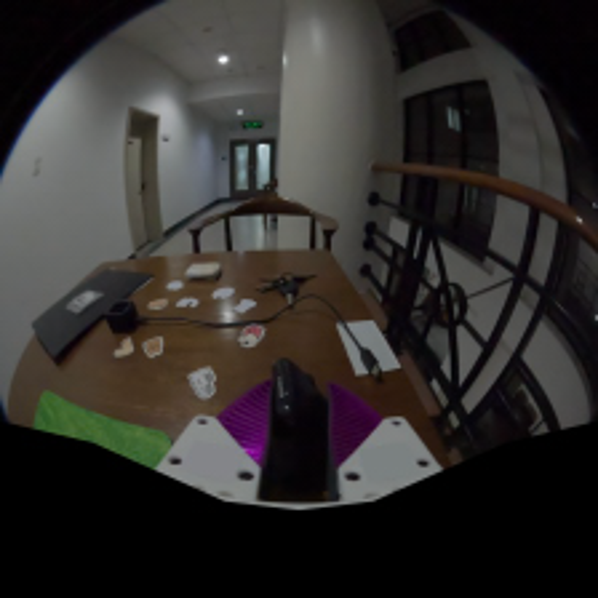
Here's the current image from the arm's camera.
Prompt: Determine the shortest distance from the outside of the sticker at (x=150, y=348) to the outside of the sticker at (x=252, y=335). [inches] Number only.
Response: 4

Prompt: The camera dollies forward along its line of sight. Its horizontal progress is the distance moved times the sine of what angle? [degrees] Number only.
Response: 59

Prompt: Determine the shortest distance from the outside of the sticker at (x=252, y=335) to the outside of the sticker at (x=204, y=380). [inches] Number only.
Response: 2

